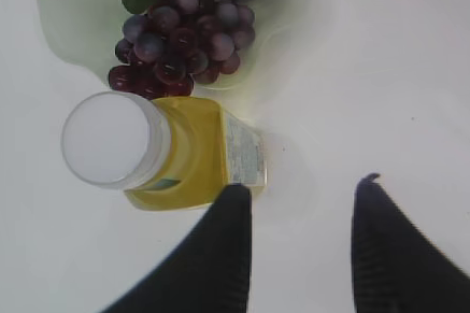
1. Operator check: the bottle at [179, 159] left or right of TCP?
Left
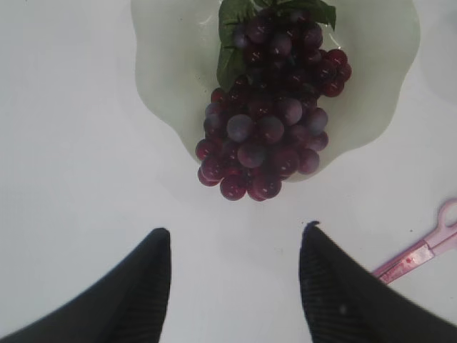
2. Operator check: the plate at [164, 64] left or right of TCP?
Left
